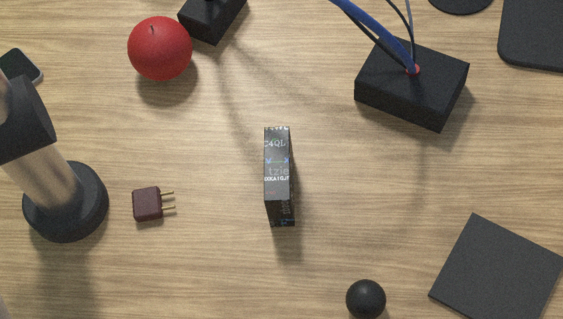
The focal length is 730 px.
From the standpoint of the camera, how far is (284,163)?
78.7cm

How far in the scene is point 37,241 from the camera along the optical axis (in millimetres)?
848

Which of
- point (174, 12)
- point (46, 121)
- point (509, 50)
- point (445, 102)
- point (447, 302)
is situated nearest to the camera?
point (46, 121)

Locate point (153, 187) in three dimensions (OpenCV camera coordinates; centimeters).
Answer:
(-15.0, 3.3, 85.1)

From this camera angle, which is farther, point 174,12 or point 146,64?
point 174,12

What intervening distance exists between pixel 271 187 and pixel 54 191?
0.232 meters

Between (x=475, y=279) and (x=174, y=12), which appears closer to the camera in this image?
(x=475, y=279)

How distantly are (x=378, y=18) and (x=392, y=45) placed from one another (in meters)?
0.237

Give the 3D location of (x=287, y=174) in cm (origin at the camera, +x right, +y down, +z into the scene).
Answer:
(0.7, 1.6, 78.1)

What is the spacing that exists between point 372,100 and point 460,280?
0.787 feet

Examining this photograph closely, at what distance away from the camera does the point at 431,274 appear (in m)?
0.791

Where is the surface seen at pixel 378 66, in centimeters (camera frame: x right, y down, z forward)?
(11.6, -11.2, 86.8)

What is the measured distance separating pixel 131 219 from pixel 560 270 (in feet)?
1.584

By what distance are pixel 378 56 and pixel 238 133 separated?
0.194 metres

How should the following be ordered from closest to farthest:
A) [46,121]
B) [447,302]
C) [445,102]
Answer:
[46,121], [447,302], [445,102]

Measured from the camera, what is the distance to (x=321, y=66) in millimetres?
930

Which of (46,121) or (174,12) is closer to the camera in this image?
(46,121)

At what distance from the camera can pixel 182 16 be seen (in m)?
0.934

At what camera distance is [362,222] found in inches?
32.51

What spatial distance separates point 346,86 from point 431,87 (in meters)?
0.114

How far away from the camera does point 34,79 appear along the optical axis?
94.8 cm

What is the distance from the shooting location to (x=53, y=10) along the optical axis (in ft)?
3.319

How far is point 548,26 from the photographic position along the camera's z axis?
3.011 ft
